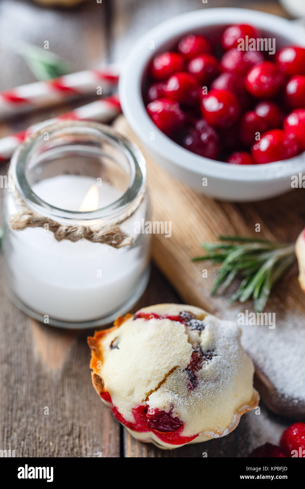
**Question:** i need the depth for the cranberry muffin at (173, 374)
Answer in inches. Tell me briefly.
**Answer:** Depth: 12 inches.

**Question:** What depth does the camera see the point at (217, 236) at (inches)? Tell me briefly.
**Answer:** About 15 inches.

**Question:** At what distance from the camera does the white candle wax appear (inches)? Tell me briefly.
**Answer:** Roughly 13 inches from the viewpoint.

